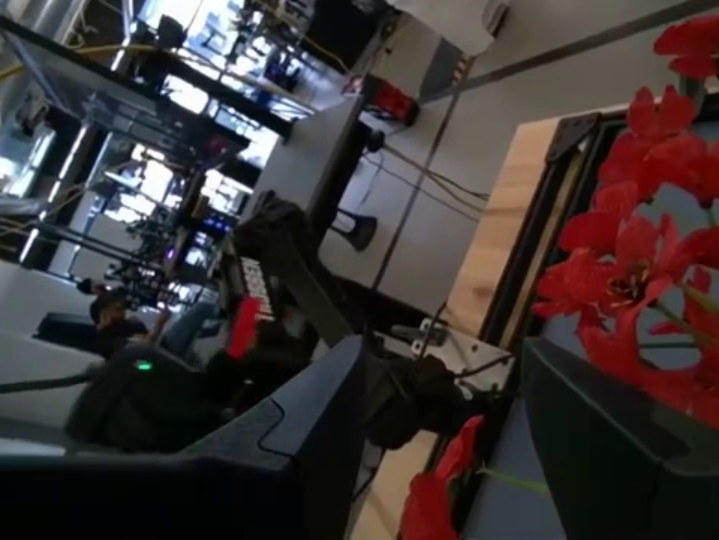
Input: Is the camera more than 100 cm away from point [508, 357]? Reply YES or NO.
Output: NO
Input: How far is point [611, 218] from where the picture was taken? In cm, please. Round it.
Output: 13 cm
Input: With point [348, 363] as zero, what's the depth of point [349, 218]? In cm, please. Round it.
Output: 301 cm
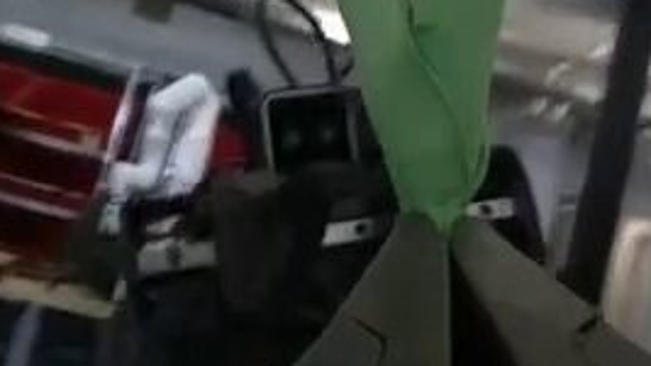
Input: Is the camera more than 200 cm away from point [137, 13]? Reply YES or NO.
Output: YES
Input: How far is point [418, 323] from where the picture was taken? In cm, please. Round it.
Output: 7 cm
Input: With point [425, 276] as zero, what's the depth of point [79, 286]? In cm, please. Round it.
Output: 292 cm
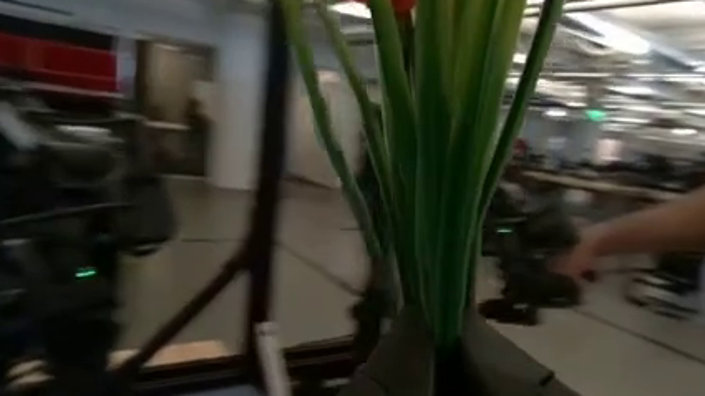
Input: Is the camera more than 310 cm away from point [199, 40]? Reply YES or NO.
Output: YES
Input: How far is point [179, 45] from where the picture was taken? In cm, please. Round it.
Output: 517 cm
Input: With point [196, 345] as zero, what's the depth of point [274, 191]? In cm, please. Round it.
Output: -14 cm
